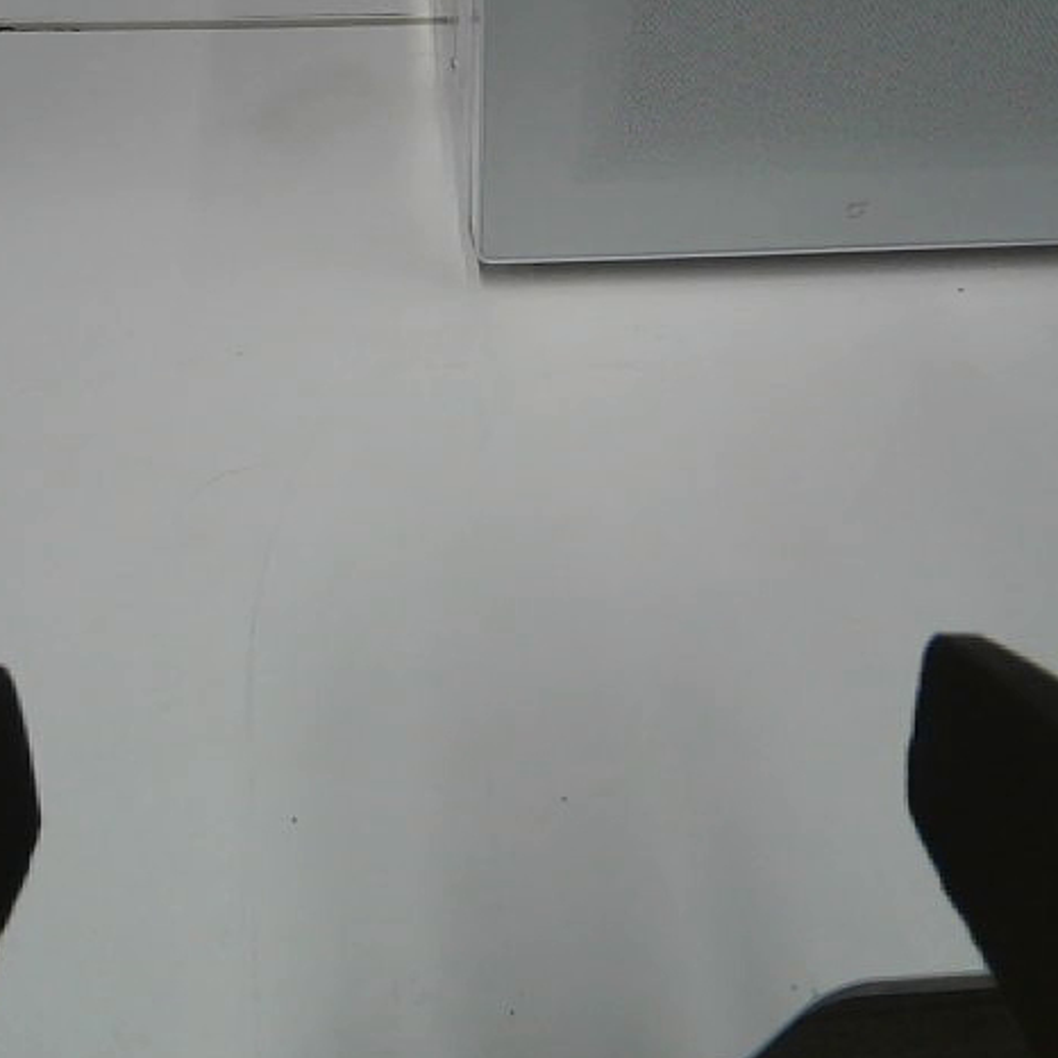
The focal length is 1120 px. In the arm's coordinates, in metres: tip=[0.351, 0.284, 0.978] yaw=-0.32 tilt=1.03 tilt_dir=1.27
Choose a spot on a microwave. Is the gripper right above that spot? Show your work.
Microwave: pixel (841, 116)
Going straight down, the gripper lands: below the picture
Offset right in the picture ≈ 0.160 m
Offset up in the picture ≈ 0.378 m
Picture right, in the arm's axes = (cos(yaw), sin(yaw)) = (cos(-0.32), sin(-0.32)) = (0.949, -0.315)
Picture up, in the arm's axes = (-sin(yaw), cos(yaw)) = (0.315, 0.949)
Move = offset right * picture right + offset up * picture up = 0.160 * (0.949, -0.315) + 0.378 * (0.315, 0.949) = (0.271, 0.308) m
New position = tip + move = (0.351, 0.284) + (0.271, 0.308) = (0.622, 0.592) m
Length of the move = sqrt(0.271^2 + 0.308^2) = 0.410 m
Lined up (within 0.02 m)? 0.410 >= 0.02, so no
